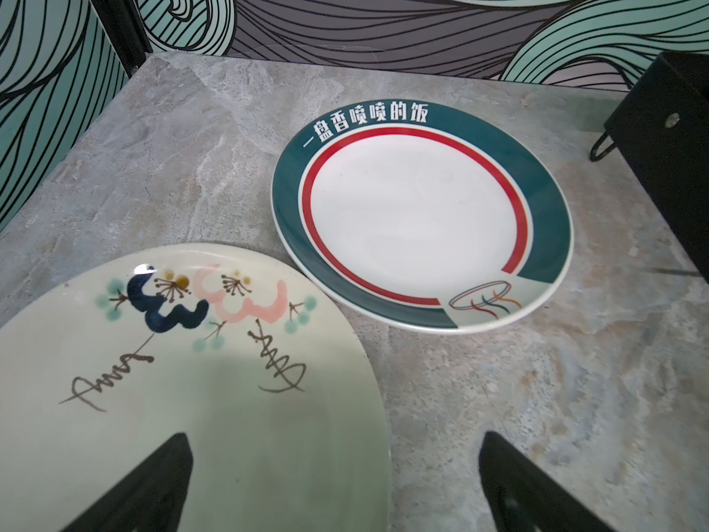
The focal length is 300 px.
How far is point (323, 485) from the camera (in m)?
0.13
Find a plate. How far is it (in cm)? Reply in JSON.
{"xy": [422, 217], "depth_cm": 21.2}
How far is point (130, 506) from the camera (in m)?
0.07
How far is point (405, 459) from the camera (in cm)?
14.2
